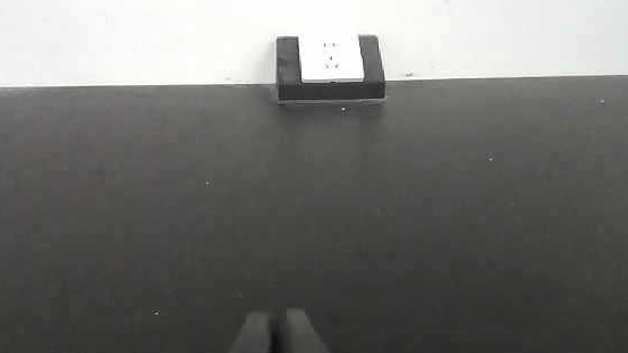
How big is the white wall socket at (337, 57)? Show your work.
Actual span ≈ 8.8 cm
Edge pixels: (300, 59), (362, 57)
Span in pixels = √((362 − 300)² + (59 − 57)²) = 62 px
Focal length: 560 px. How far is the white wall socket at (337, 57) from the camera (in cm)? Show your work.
Distance = focal length × actual span ÷ span in pixels = 560 × 8.8 ÷ 62 = 79.5 cm
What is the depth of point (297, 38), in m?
0.806
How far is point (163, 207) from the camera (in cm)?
49.9
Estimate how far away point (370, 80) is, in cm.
76.7
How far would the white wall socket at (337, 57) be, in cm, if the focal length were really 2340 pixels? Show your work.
Distance = focal length × actual span ÷ span in pixels = 2340 × 8.8 ÷ 62 = 332.1 cm
